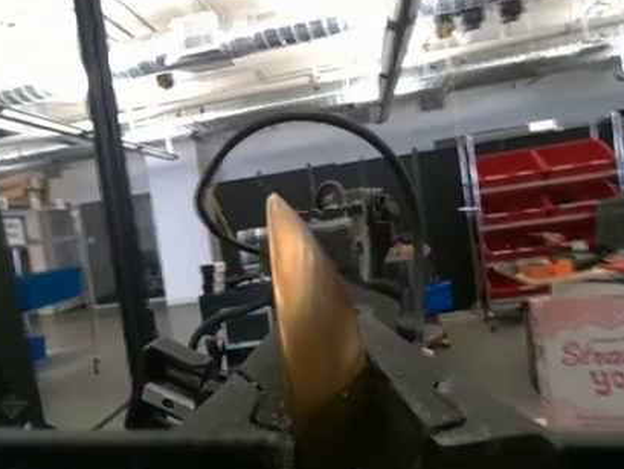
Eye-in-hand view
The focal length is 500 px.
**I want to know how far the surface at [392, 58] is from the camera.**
Around 407.6cm.

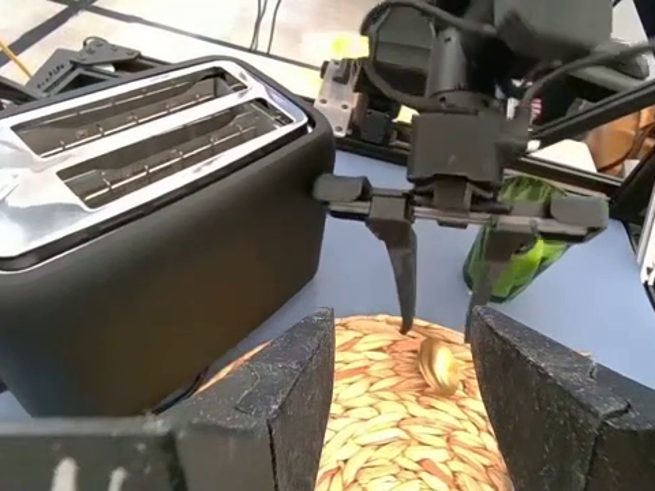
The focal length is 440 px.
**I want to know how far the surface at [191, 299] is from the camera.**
Around 27.8cm.

